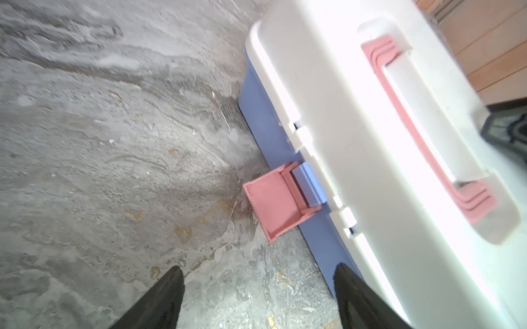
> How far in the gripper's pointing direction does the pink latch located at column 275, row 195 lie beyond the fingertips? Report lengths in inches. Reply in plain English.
Projected onto the approach axis, the distance from the fingertips to the pink latch located at column 275, row 195 comes to 2.7in.
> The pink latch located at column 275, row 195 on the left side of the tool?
No.
